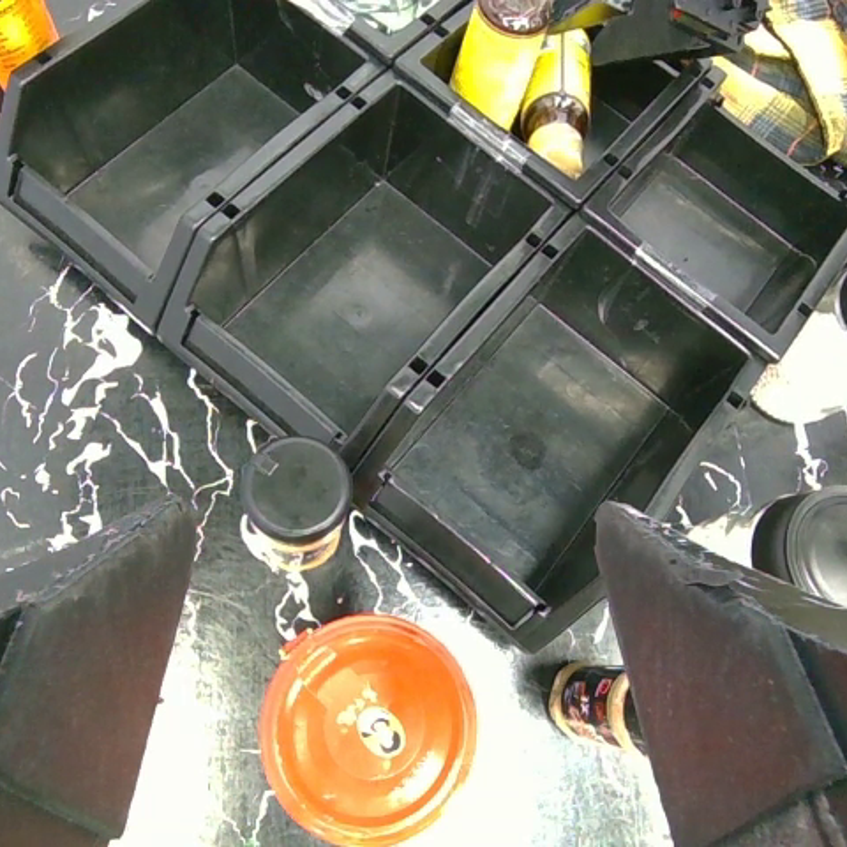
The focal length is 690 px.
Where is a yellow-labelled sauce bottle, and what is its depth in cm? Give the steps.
Location: (505, 30)
Endpoints: (463, 45), (534, 67)
Span in pixels = sqrt((534 - 463)^2 + (67 - 45)^2) = 74 px
Real span: about 3.8 cm
Depth = focal length * real span / span in pixels = 690 * 3.8 / 74 = 35.4 cm
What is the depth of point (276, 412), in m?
0.336
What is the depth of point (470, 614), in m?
0.351
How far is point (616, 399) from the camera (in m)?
0.396
